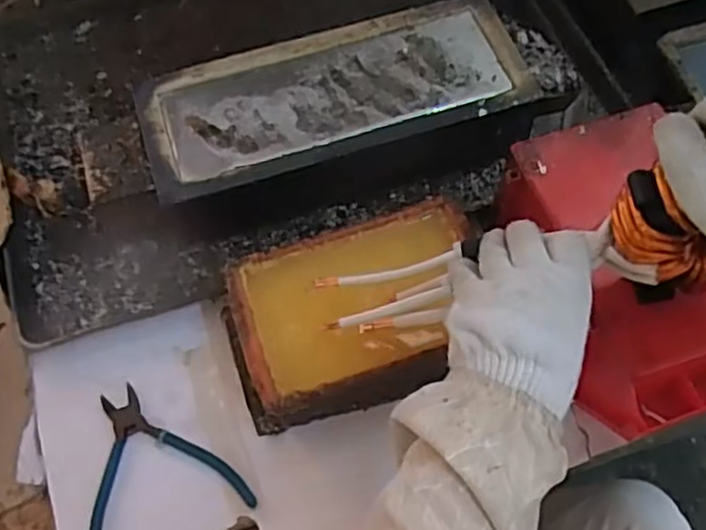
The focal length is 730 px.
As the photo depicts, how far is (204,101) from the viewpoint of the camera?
2.125 ft

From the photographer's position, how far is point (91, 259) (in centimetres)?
67.1

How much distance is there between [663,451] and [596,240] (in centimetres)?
101.9

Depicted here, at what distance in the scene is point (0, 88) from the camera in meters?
0.771

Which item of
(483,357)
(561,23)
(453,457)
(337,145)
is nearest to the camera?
(453,457)

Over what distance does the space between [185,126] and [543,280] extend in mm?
358

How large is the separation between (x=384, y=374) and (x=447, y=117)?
23.4 centimetres

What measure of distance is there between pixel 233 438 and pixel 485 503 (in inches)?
11.03

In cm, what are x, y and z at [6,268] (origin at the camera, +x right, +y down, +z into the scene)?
(-30.4, 0.3, 64.6)

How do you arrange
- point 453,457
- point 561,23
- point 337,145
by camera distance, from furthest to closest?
point 561,23 → point 337,145 → point 453,457

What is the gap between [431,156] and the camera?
26.25 inches

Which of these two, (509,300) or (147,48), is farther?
(147,48)

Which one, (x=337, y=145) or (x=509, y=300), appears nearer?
(x=509, y=300)

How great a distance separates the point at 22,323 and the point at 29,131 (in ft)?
0.731

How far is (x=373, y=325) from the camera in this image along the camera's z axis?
56.1 centimetres

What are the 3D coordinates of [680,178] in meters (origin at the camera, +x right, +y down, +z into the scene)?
(0.173, -0.046, 0.383)

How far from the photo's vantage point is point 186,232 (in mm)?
665

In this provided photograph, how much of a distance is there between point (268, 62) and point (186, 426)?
0.331 metres

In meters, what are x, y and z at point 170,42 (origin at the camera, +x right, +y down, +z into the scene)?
(-0.198, -0.242, 0.799)

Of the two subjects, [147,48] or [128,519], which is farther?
[147,48]

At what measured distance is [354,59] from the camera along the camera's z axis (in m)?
0.665

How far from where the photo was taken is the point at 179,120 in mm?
639

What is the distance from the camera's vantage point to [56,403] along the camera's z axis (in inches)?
23.55
